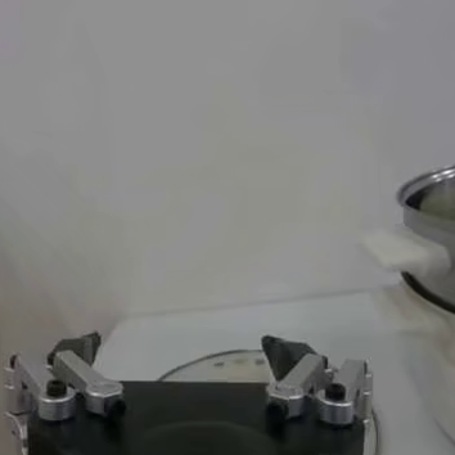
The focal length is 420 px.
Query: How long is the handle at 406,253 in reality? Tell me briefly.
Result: It measures roughly 2.9 inches.
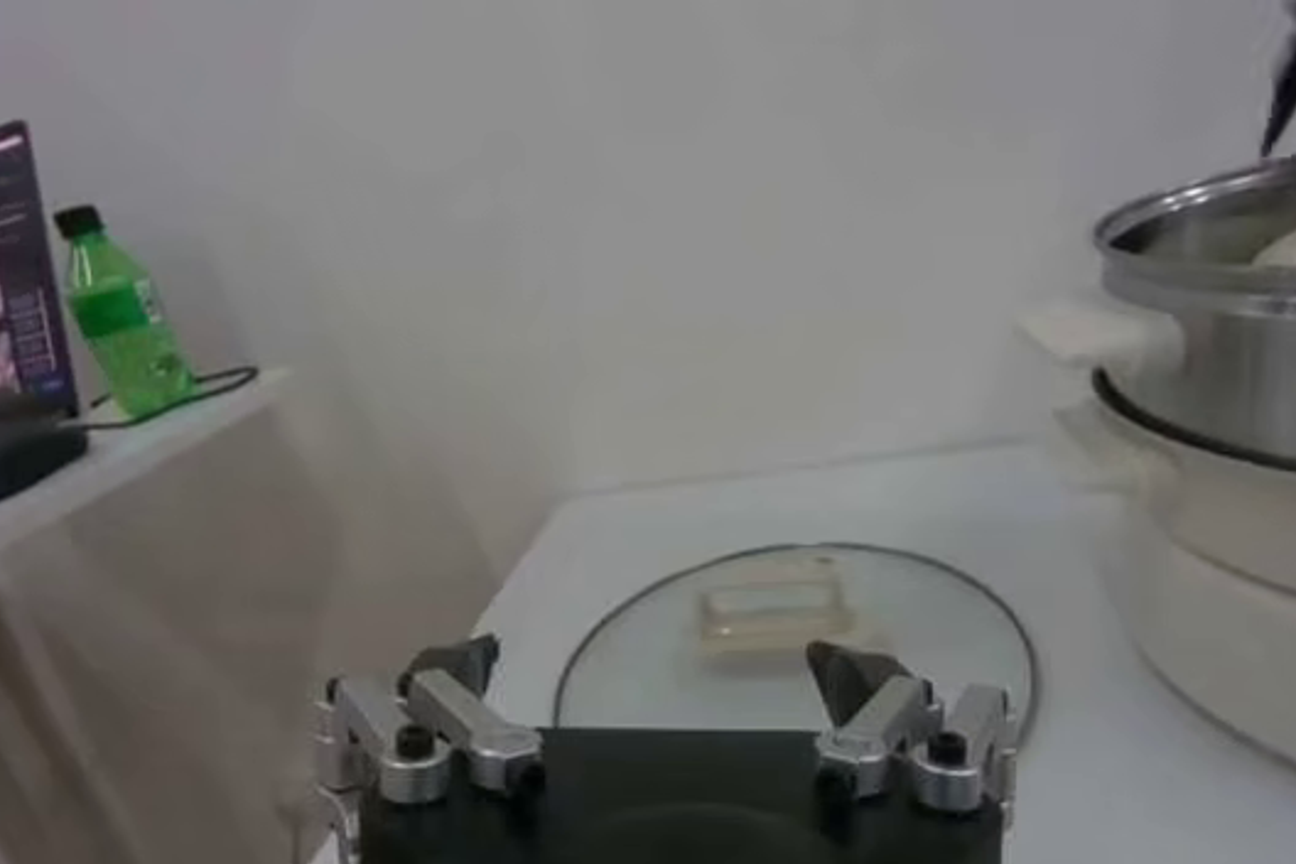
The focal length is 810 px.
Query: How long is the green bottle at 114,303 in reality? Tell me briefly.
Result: It measures roughly 6.5 inches.
